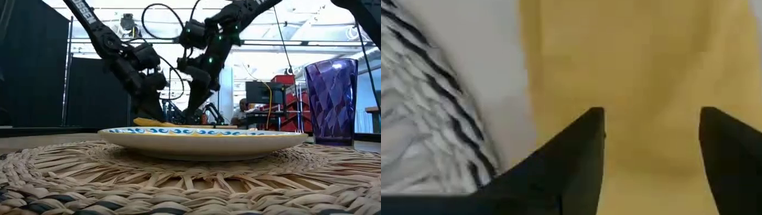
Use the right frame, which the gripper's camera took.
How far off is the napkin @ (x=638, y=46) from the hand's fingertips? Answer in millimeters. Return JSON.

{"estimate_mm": 81}

